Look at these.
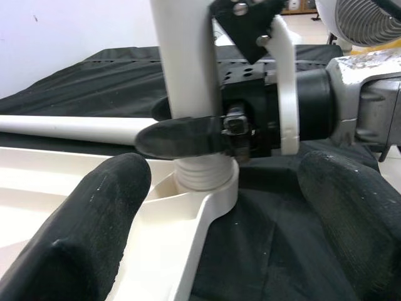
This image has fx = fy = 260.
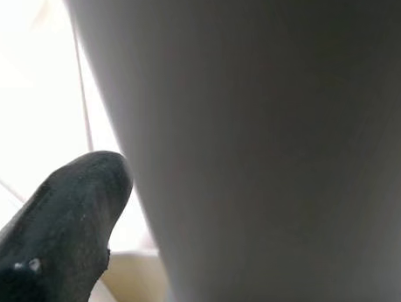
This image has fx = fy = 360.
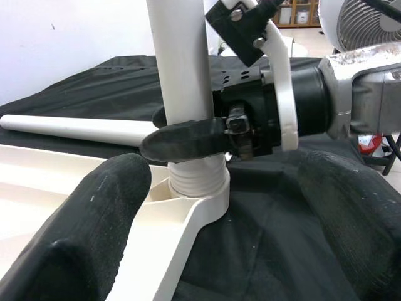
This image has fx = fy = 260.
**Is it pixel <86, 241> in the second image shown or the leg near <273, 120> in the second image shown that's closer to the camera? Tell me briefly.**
The leg near <273, 120> in the second image shown is the nearer one.

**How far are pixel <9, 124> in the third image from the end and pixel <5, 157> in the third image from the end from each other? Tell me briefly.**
It's about 9 centimeters.

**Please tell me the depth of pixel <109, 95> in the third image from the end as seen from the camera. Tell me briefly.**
Around 43 centimeters.

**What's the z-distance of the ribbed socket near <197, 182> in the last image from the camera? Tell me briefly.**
Roughly 21 centimeters.

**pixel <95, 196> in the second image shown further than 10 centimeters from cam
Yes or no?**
no

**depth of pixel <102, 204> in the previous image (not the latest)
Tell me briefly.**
8 centimeters or so.

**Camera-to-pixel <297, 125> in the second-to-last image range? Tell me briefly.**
Close to 5 centimeters.

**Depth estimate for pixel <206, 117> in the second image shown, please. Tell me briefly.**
It's roughly 5 centimeters from the lens.

